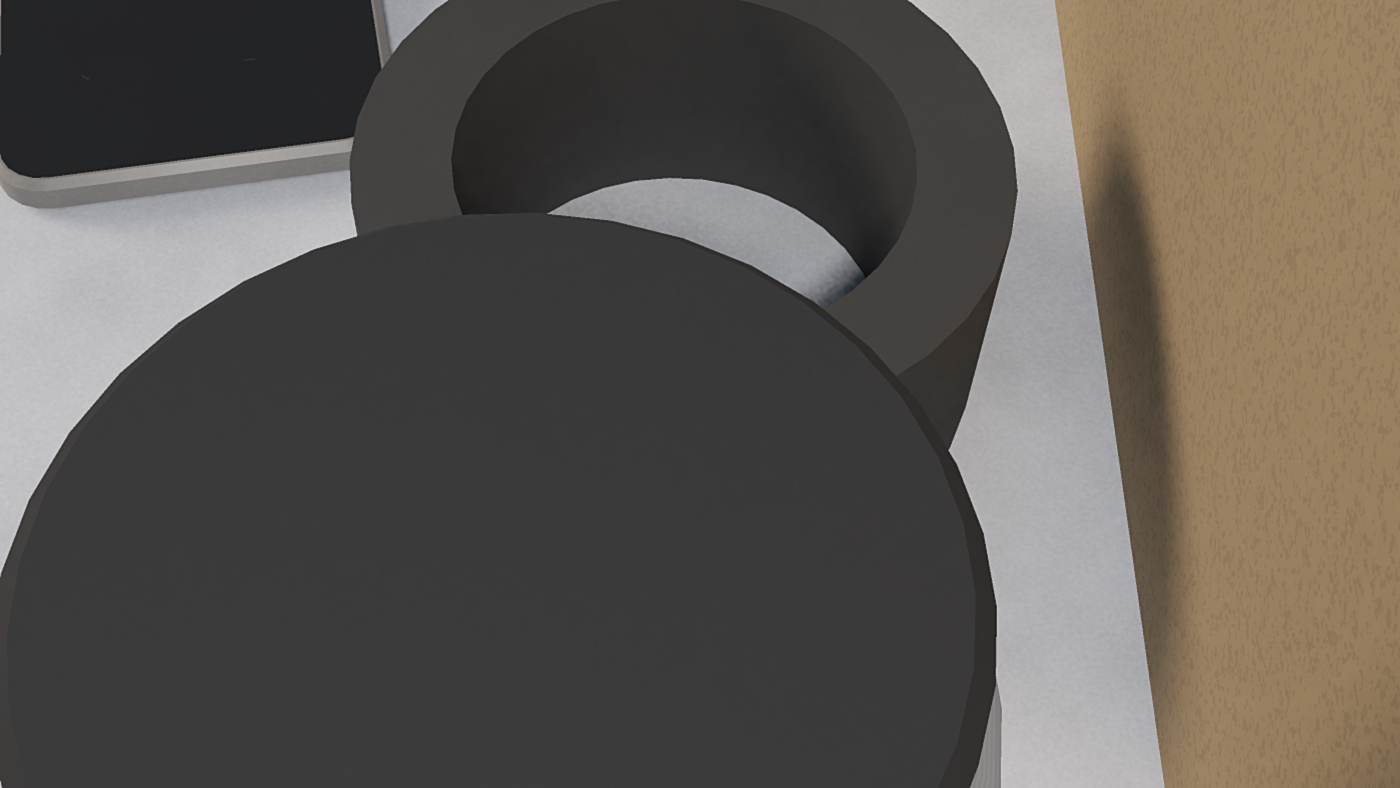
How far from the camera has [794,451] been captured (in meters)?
0.149

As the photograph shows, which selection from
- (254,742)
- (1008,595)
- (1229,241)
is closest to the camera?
(254,742)

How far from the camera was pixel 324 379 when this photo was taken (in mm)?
151

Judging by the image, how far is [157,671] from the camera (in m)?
0.136

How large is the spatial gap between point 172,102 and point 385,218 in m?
0.090

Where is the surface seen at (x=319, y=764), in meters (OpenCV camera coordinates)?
(-0.028, 0.027, 0.132)

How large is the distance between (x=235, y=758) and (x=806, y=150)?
0.226m

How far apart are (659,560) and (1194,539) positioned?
0.154 m

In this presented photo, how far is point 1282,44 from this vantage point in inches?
9.53

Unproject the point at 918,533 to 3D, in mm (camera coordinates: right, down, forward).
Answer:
(17, 11, 145)

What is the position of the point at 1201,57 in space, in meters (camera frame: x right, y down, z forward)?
(0.077, -0.052, 0.279)

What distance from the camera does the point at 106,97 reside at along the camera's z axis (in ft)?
1.162

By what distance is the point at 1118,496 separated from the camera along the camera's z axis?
0.318 meters

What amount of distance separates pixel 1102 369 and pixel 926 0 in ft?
0.330

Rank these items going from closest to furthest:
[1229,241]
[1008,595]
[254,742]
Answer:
[254,742] → [1229,241] → [1008,595]

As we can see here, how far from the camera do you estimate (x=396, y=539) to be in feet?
0.468

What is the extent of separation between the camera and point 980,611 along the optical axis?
0.141 m

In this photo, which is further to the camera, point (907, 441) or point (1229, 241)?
point (1229, 241)

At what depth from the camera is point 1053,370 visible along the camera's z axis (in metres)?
0.334

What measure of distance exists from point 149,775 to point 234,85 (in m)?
0.248

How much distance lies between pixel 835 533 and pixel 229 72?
250 millimetres

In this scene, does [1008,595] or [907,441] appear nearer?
[907,441]

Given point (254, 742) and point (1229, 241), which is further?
point (1229, 241)
